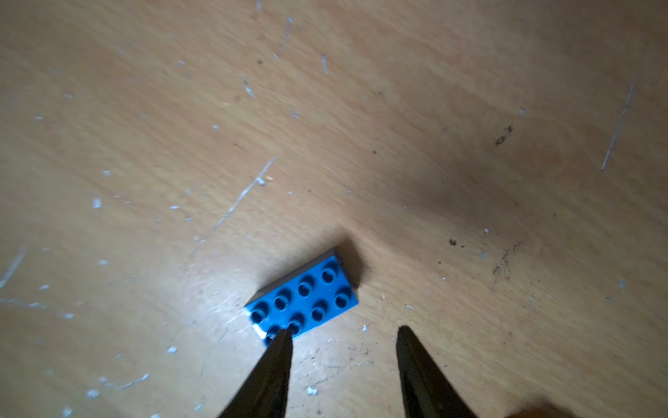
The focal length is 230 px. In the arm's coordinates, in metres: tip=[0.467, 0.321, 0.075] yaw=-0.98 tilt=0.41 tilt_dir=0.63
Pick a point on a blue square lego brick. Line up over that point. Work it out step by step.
Blue square lego brick: pixel (311, 295)
Going straight down, the gripper lands at: (340, 297)
Offset right in the picture: about -0.017 m
Offset up in the picture: about -0.001 m
Picture right, in the arm's axes = (cos(yaw), sin(yaw)) = (cos(-0.98), sin(-0.98)) = (0.557, -0.830)
Picture up, in the arm's axes = (-sin(yaw), cos(yaw)) = (0.830, 0.557)
Move = offset right * picture right + offset up * picture up = -0.017 * (0.557, -0.830) + (-0.001) * (0.830, 0.557) = (-0.010, 0.014) m
New position = tip + move = (0.467, 0.321) + (-0.010, 0.014) = (0.457, 0.335) m
Length of the move = sqrt((-0.010)^2 + 0.014^2) = 0.017 m
Already lined up (within 0.02 m)? 0.017 < 0.02, so yes
